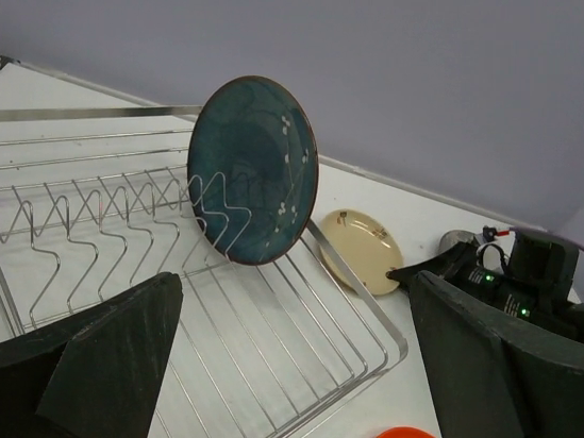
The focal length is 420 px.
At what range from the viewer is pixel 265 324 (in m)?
0.493

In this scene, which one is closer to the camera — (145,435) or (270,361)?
(145,435)

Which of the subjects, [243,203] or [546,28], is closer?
[243,203]

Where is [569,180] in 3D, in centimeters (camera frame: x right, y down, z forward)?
(60.7, -8.5, 87.8)

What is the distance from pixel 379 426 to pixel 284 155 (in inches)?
12.71

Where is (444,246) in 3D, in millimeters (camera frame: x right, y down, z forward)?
(273, 49, 731)

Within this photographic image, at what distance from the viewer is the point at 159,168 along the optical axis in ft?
1.960

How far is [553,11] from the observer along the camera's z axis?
0.623m

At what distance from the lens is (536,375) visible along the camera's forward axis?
0.214 feet

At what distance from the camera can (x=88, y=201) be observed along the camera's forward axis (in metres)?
0.516

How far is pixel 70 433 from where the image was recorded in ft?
0.274

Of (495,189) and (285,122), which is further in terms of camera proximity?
(495,189)

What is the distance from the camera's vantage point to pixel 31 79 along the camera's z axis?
0.631 metres

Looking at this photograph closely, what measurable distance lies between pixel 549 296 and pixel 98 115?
1.837 ft

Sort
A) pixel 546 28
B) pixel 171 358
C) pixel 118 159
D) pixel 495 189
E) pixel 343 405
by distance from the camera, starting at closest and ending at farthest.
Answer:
pixel 171 358 < pixel 343 405 < pixel 118 159 < pixel 546 28 < pixel 495 189

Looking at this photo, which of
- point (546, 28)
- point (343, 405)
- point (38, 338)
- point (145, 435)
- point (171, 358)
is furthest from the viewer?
point (546, 28)

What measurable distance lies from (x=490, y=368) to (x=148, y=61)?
707 mm

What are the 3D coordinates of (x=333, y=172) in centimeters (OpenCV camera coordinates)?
(7.8, -8.6, 77.9)

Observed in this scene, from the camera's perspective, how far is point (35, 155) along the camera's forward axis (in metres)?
0.532

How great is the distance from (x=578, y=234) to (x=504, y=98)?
43.9 centimetres

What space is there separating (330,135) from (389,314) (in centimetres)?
35.8

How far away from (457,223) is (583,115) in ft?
0.996

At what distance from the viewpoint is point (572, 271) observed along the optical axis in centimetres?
47.3
